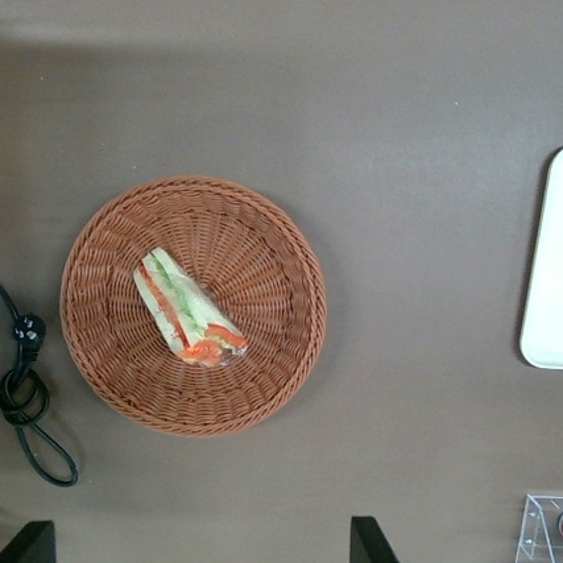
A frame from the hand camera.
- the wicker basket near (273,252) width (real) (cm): 30
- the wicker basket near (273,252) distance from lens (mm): 588
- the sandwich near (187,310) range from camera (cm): 52
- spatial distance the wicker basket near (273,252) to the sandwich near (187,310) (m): 0.13
